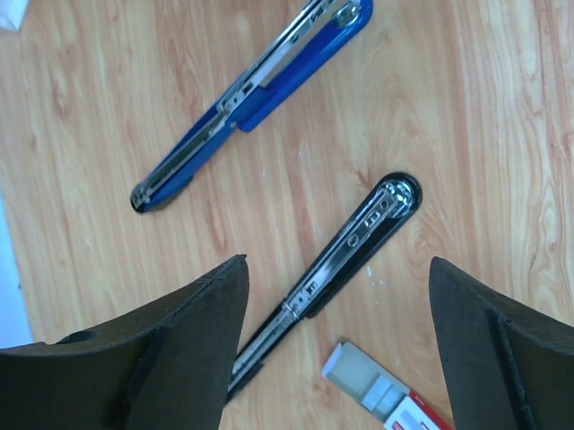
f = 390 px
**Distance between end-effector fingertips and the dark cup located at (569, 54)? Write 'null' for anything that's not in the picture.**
null

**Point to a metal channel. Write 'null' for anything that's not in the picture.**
(250, 90)

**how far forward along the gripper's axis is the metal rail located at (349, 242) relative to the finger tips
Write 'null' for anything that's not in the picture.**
Looks like 9 centimeters.

